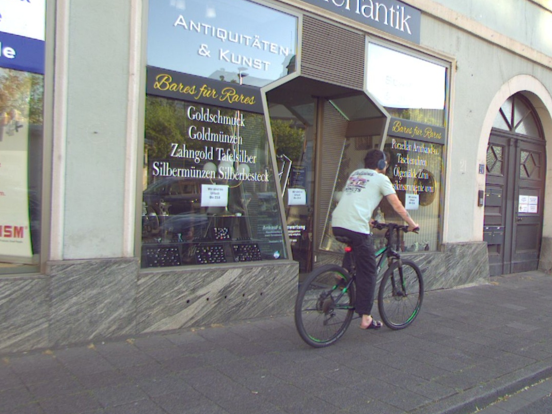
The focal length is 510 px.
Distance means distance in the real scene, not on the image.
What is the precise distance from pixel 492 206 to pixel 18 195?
7210 mm

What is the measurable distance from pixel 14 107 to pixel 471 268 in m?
6.42

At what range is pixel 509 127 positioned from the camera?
8.83 m

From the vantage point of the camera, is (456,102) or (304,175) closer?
(304,175)

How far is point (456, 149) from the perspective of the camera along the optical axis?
752 cm

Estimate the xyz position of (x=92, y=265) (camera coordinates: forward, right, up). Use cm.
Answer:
(442, -151, -47)

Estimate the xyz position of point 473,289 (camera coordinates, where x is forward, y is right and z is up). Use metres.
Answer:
(7.30, 2.92, -1.18)

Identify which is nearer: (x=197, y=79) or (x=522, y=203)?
(x=197, y=79)

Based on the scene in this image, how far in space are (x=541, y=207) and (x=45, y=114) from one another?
8951mm

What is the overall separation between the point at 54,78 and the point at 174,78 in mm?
1020

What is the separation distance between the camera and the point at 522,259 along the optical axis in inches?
366

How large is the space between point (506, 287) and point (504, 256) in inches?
55.9

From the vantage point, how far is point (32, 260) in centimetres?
435

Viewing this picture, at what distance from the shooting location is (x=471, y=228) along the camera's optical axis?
7.88 metres

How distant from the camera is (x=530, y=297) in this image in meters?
6.94

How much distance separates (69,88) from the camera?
171 inches

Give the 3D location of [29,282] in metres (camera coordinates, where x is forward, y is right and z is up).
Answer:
(4.15, -1.89, -0.56)

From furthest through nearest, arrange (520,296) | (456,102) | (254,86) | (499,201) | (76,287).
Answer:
(499,201) > (456,102) > (520,296) > (254,86) > (76,287)

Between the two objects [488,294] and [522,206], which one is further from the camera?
[522,206]

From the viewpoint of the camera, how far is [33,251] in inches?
176

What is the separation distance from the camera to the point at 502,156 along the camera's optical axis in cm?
882

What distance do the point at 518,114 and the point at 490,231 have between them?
2.29m

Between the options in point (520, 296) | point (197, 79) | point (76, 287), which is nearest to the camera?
point (76, 287)
